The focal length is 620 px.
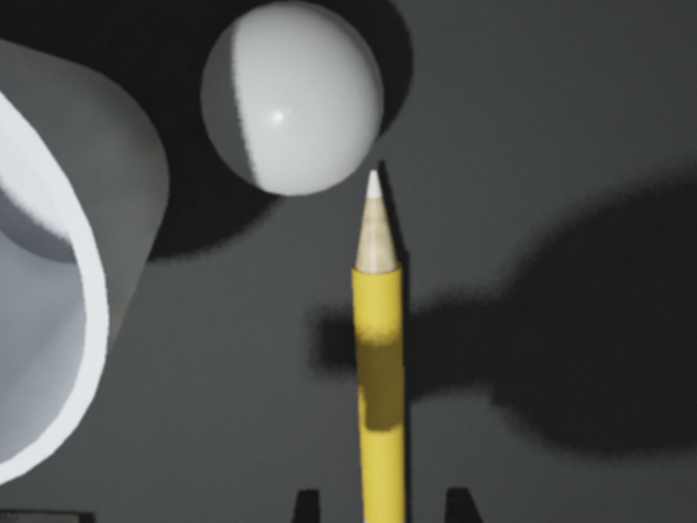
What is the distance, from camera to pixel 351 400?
0.19 m

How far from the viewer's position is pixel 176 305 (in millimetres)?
176

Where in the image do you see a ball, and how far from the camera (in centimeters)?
(291, 98), 12.1 centimeters

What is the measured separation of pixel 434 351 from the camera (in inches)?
7.18

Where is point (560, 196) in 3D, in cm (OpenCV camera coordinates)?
(5.6, -1.7, 16.8)

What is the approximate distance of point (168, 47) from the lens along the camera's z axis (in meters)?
0.15

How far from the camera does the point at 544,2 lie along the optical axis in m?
0.15

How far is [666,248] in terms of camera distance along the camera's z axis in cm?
17.4

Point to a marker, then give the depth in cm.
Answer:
(380, 377), 17.0 cm

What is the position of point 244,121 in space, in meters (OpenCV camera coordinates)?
(-0.020, -0.027, 0.123)

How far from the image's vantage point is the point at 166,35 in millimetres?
154

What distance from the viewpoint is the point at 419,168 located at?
16.5 centimetres
